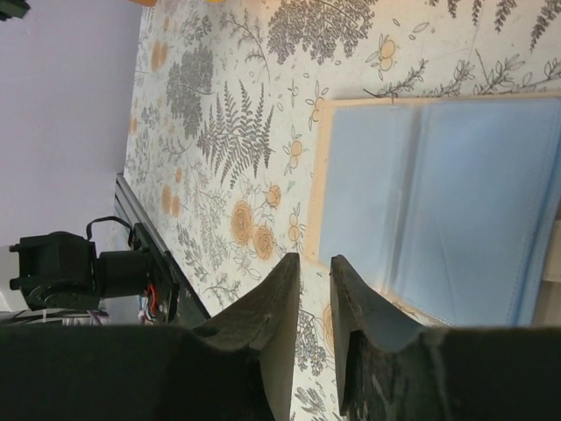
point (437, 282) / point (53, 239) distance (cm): 45.4
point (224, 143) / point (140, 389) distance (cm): 35.0
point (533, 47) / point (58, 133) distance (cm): 74.0
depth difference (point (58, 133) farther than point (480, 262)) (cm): 54.9
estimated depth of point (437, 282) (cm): 16.4
